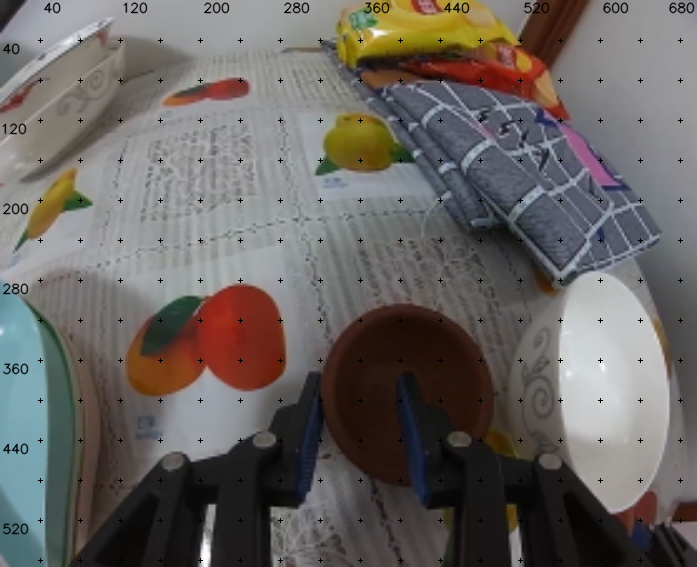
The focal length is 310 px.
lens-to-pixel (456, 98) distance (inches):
8.0
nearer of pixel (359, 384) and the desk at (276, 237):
pixel (359, 384)
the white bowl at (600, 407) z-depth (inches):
5.4
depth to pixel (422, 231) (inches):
7.2
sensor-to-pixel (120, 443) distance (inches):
3.9
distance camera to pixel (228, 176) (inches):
7.0
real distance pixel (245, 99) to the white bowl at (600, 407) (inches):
14.3
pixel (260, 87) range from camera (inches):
9.4
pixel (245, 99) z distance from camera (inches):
8.9
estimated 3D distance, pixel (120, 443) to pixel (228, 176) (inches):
6.5
